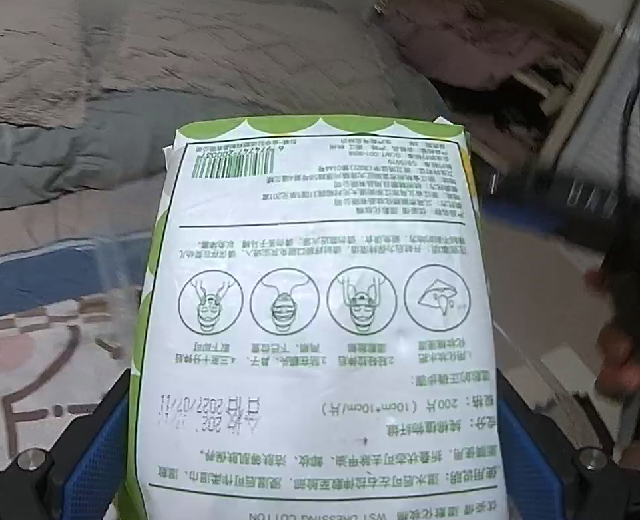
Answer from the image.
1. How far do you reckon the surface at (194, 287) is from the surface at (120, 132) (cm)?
around 59.7 centimetres
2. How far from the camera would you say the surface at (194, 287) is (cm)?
around 10.6 centimetres
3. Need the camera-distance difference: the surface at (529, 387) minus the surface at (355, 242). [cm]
around 40.1 centimetres
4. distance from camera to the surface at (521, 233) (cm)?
around 95.0 centimetres
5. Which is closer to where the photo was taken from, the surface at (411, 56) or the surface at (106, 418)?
the surface at (106, 418)
